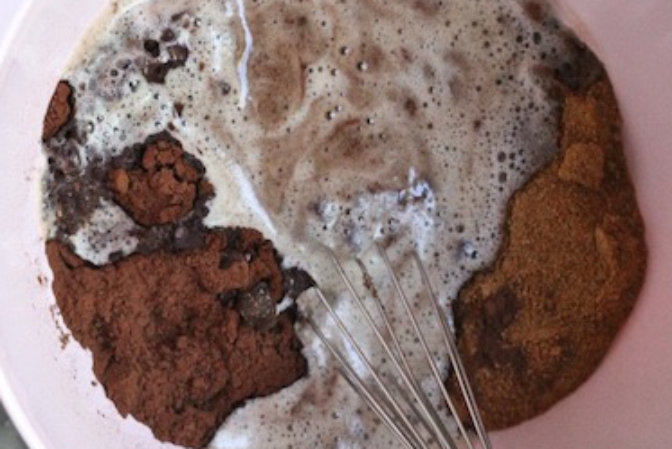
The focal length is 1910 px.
Before I do anything, I need to know how wide the cocoa powder at (177, 303) is. (Unit: metres) A rough figure will do. Just the number. -> 0.08
Distance of the cocoa powder at (177, 303) from the lens? (Unit: metres) A rough figure will do. Just the number. -> 0.52
